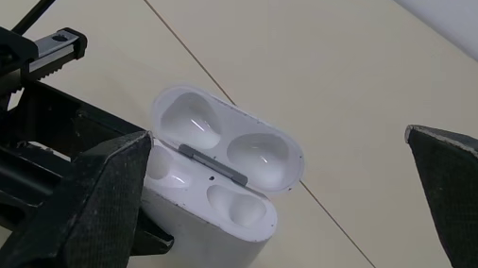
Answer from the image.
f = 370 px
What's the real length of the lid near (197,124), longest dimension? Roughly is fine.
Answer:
2 inches
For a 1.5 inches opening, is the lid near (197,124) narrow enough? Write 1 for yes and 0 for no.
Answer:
1
